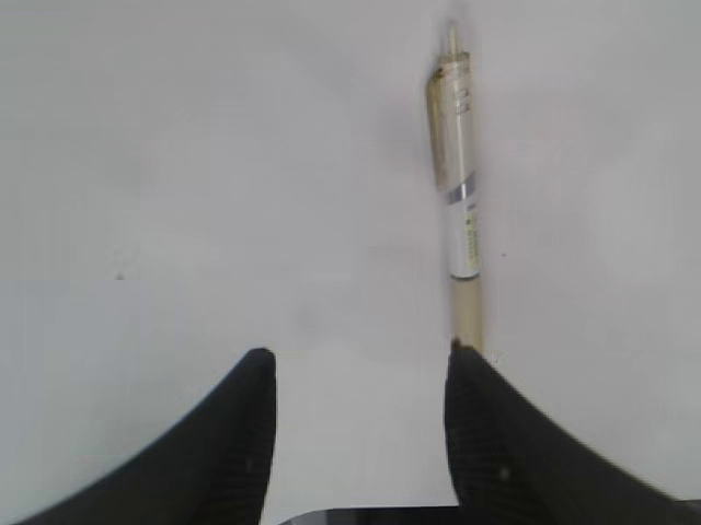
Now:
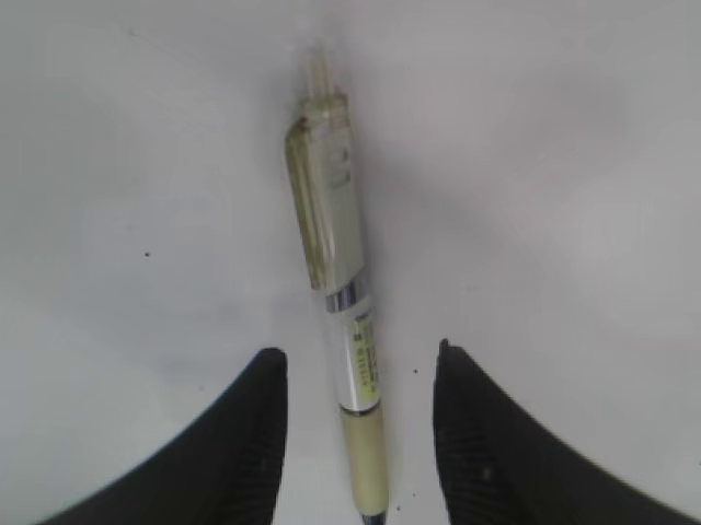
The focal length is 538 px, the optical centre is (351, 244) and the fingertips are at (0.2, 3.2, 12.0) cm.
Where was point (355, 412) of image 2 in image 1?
[462, 278]
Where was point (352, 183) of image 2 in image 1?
[469, 111]
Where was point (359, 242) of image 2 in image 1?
[472, 152]
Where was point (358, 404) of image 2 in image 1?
[464, 272]
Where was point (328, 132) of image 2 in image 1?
[456, 77]
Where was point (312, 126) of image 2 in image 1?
[446, 73]
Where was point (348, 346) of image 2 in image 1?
[460, 229]
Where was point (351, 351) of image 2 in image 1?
[462, 233]
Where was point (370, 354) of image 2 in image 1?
[476, 235]
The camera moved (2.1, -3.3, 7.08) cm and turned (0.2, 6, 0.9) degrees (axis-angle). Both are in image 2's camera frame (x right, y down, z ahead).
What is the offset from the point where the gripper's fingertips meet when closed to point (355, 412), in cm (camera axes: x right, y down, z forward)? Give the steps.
Match in image 1: (462, 278)
Lens distortion: small
Without the rotation = (462, 278) rotated by (-0.2, -6, -0.9) degrees = (405, 278)
Disparity in y = 278 - 412 = -134 px
Pixels from centre = 278 - 244 = 34 px
Depth = (focal length · move down - pixels from centre · move ahead) / disparity = (538 · (-3.3) - 34 · 7.08) / (-134) = (-1775.4 - 240.72) / (-134) = -2016.12 / (-134) = 15.0 cm
Right of the camera = (x - centre x) · depth / focal length = (355 - 351) · 15.0 / 538 = 0.1 cm
Down from the camera = (y - centre y) · depth / focal length = (412 - 244) · 15.0 / 538 = 4.7 cm
Offset = (right, down, depth) - fingertips = (0.1, 4.7, 15.0) - (0.2, 3.2, 12.0) = (-0.1, 1.5, 3.0) cm
Between the fingers? no
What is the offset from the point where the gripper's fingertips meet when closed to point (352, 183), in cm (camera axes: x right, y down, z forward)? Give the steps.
Match in image 1: (469, 111)
Lens distortion: small
Without the rotation = (469, 111) rotated by (-0.2, -6, -0.9) degrees = (409, 114)
Disparity in y = 114 - 183 = -69 px
Pixels from centre = 114 - 244 = -130 px
Depth = (focal length · move down - pixels from centre · move ahead) / disparity = (538 · (-3.3) - (-130) · 7.08) / (-69) = (-1775.4 - (-920.4)) / (-69) = -855 / (-69) = 12.4 cm
Right of the camera = (x - centre x) · depth / focal length = (352 - 351) · 12.4 / 538 = 0.0 cm
Down from the camera = (y - centre y) · depth / focal length = (183 - 244) · 12.4 / 538 = -1.4 cm
Offset = (right, down, depth) - fingertips = (0.0, -1.4, 12.4) - (0.2, 3.2, 12.0) = (-0.2, -4.6, 0.4) cm
Between the fingers? no
